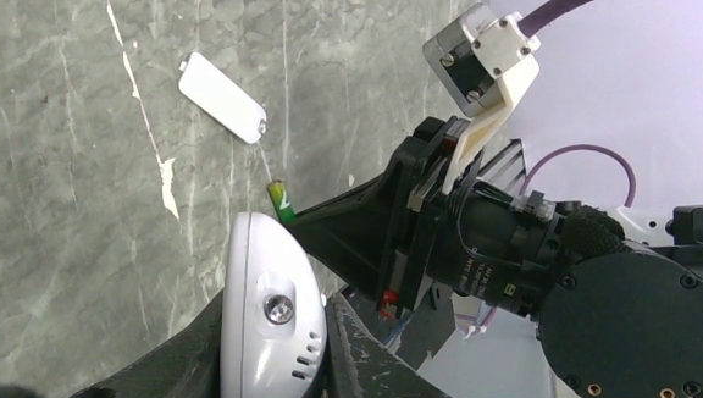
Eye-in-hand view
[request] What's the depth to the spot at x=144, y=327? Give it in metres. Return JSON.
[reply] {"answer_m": 0.254}
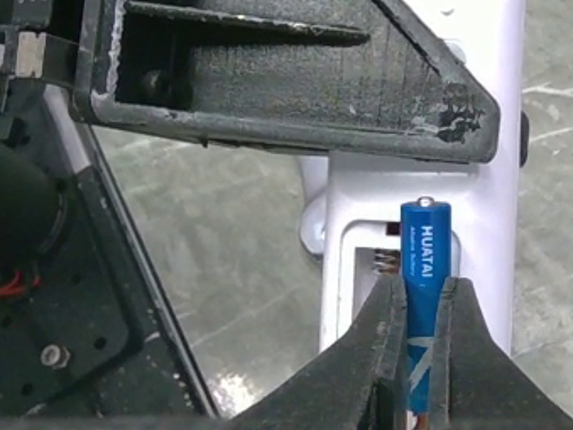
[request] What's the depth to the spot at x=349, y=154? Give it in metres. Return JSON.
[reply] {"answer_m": 0.166}
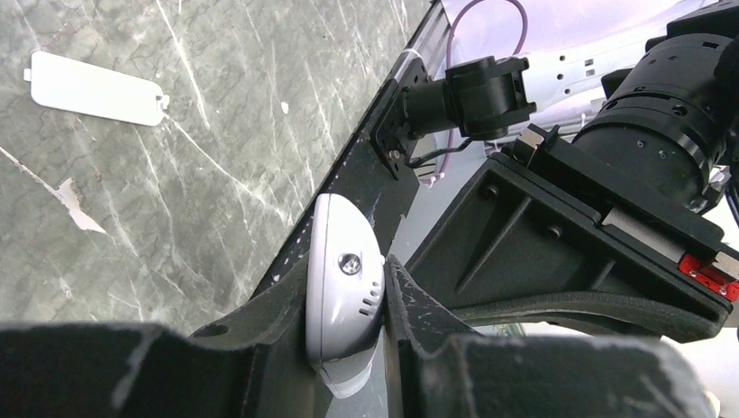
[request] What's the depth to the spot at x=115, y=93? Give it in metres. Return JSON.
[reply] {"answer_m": 0.217}
